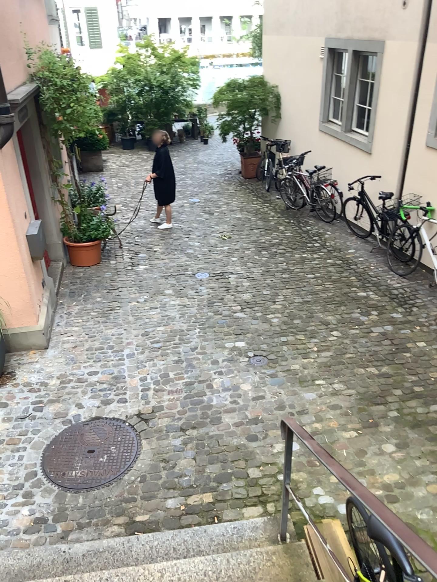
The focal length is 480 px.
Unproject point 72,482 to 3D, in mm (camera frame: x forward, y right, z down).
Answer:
(3355, -1003, 1369)

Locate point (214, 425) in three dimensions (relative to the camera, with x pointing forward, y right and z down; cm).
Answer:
(381, -3, 111)

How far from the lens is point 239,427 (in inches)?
149

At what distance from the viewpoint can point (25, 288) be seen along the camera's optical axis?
4578 mm

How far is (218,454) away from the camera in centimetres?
353

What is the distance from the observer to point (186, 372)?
4.44 meters

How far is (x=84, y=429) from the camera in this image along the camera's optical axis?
12.5ft

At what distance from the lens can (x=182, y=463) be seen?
11.4 ft

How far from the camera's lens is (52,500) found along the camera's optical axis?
3213mm

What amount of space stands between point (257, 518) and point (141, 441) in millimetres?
1122

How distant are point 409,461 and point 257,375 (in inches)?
57.7

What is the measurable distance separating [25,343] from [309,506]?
326cm

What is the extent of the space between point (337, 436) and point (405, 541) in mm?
2476

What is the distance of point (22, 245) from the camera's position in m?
4.49

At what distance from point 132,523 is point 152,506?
166 millimetres

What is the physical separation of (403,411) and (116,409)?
91.4 inches

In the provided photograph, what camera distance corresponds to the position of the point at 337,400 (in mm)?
4020

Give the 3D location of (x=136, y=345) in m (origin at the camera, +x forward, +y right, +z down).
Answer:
(4.88, -0.82, 0.61)
